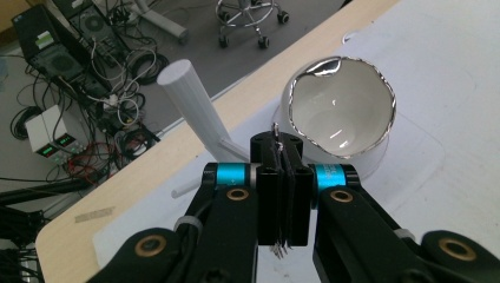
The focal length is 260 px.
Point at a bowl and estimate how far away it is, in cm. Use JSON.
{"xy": [337, 106], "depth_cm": 36.4}
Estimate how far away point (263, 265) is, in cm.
31.9
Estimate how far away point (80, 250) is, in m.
0.390
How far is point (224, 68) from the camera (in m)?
1.395
